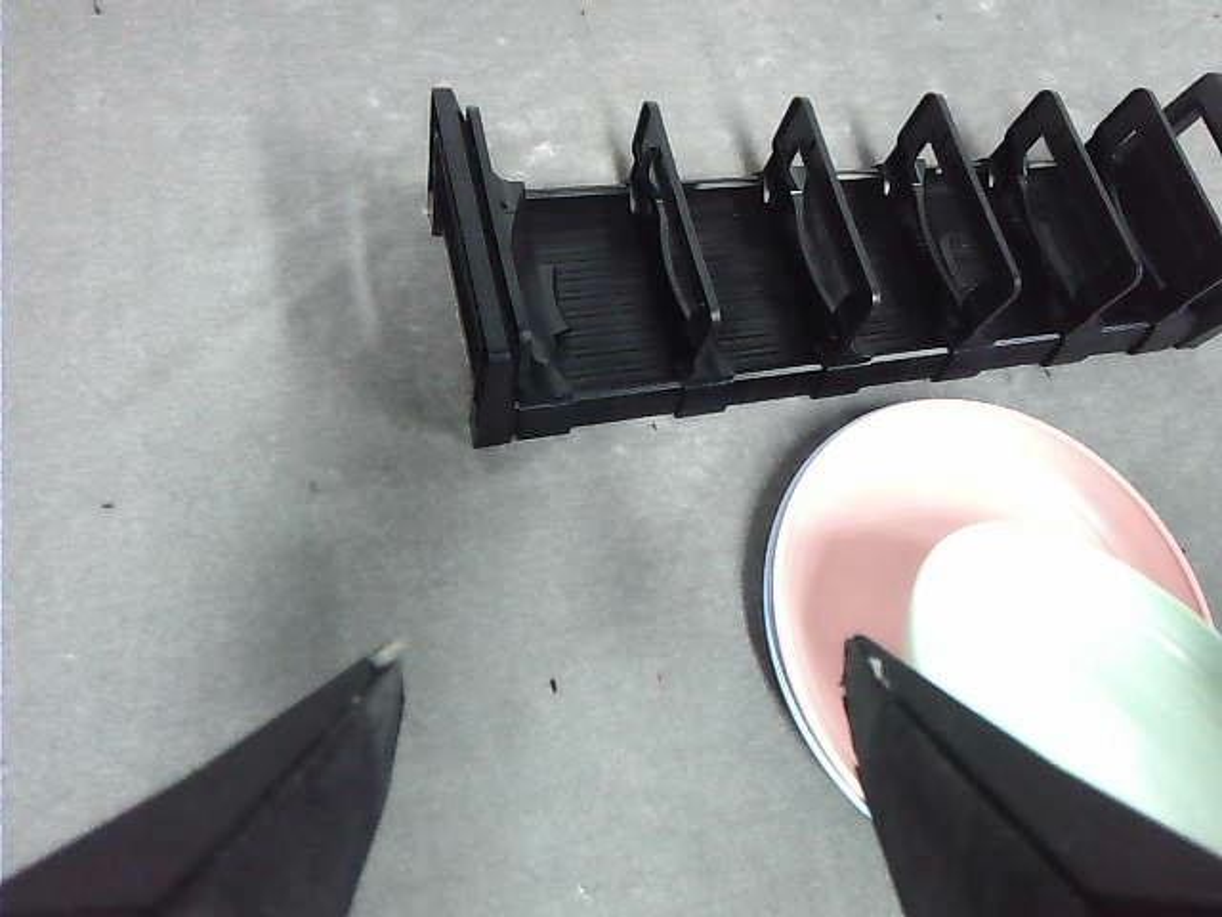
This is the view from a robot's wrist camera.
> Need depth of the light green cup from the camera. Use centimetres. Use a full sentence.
The light green cup is at a depth of 39.0 centimeters.
